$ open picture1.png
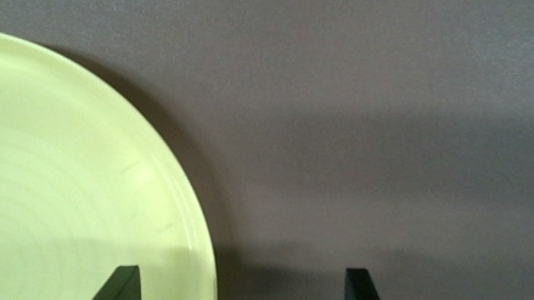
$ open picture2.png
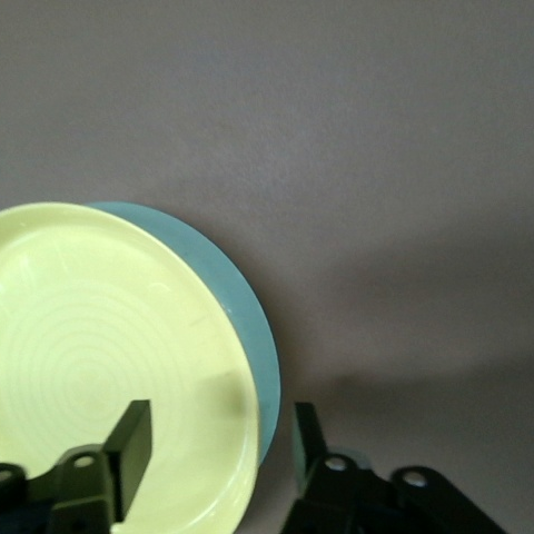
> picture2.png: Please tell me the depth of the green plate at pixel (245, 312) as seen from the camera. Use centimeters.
20.0 centimetres
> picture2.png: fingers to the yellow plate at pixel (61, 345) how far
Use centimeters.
10.9 centimetres
